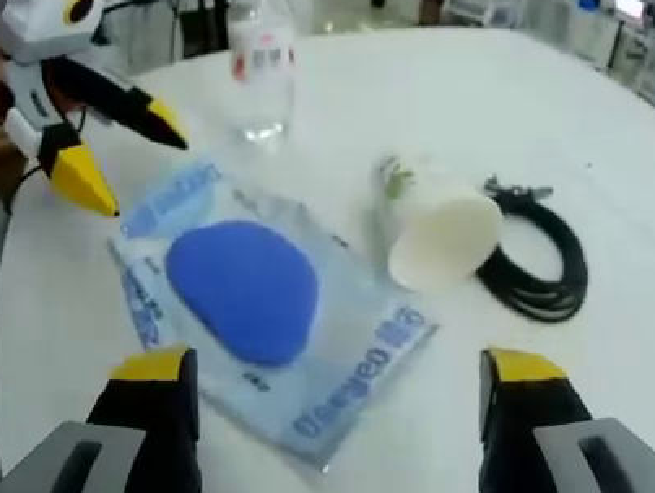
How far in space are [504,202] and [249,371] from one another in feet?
0.73

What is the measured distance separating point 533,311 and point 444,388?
8.1 cm

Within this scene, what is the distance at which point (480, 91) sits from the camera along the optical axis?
0.42m

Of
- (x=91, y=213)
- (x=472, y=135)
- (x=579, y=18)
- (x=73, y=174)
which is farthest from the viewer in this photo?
(x=579, y=18)

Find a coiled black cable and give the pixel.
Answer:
(548, 259)

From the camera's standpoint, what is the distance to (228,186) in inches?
10.03

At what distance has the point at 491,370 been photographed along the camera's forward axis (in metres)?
0.10

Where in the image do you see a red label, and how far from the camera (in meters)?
[262,64], 0.255 meters

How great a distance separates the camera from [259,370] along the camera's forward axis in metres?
0.17

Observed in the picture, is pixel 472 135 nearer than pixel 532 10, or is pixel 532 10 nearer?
pixel 472 135

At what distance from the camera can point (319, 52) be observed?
500mm

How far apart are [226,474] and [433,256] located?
6.38 inches

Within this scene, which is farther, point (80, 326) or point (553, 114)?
point (553, 114)

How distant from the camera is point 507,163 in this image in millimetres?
307

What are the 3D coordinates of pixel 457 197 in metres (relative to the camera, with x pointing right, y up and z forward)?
(0.067, 0.024, 0.168)

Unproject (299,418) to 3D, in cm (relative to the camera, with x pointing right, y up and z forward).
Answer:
(-1.3, -8.3, 15.1)

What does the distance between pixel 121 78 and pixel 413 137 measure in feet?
0.92

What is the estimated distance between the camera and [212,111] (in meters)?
0.36

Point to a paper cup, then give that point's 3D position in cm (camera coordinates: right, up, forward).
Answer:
[434, 235], at (5.8, 0.5, 18.1)

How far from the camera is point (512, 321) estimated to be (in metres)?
0.19
